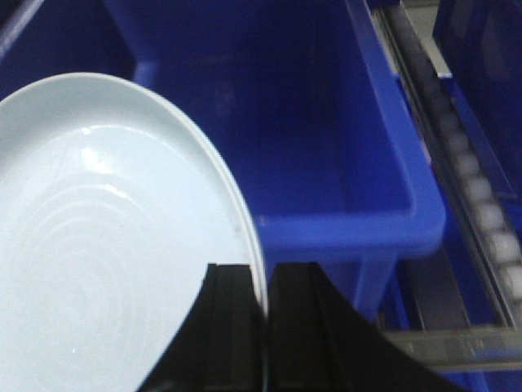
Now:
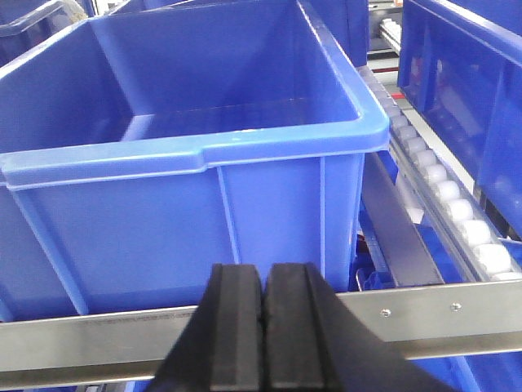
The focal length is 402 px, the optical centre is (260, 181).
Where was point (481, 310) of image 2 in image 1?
[502, 346]
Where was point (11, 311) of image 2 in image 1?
hidden
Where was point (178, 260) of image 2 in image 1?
hidden
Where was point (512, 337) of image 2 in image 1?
out of view
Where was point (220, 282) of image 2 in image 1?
on the gripper
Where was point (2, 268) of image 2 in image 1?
hidden
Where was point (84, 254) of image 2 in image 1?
hidden
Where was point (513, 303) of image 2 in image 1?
out of view
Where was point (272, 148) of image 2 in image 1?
[308, 249]
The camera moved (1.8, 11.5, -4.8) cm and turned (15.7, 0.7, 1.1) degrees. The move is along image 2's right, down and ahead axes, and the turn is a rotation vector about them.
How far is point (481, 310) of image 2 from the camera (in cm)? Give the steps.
Same point in image 1: (502, 346)
Lens distortion: small
With the camera's turn undone = (502, 346) rotated by (-15.7, -0.7, -1.1) degrees = (541, 487)
Disparity in y = 487 - 310 = 177 px
Pixels from centre = 487 - 181 = 306 px
Depth = (focal length * move down - pixels from centre * move ahead) / disparity = (402 * 11.5 - 306 * (-4.8)) / 177 = (4623 - (-1468.8)) / 177 = 6091.8 / 177 = 34.4 cm
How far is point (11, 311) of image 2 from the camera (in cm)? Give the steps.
Same point in image 1: hidden, so can't triangulate
Estimated depth ≈ 34.4 cm
